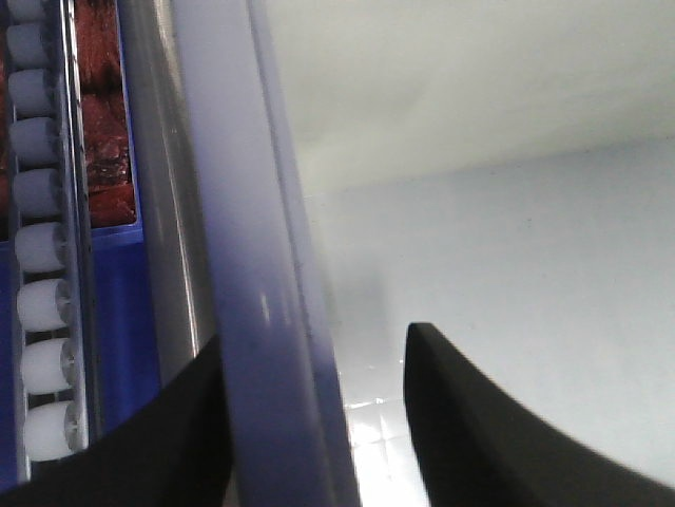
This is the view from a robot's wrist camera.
(1) Compute the depth of the surface at x=43, y=296 in camera coordinates. Tell me briefly.
Solution: Approximately 0.301 meters.
(2) What distance separates the surface at x=71, y=345 from the camera? Tell me briefly.
Solution: The depth is 0.301 meters.
(3) Estimate the distance from the camera to the surface at x=608, y=273. Tell me briefly.
Solution: About 0.308 meters.
(4) How far does the camera sit from the surface at x=263, y=96? Tell me briefly.
Solution: Close to 0.098 meters.
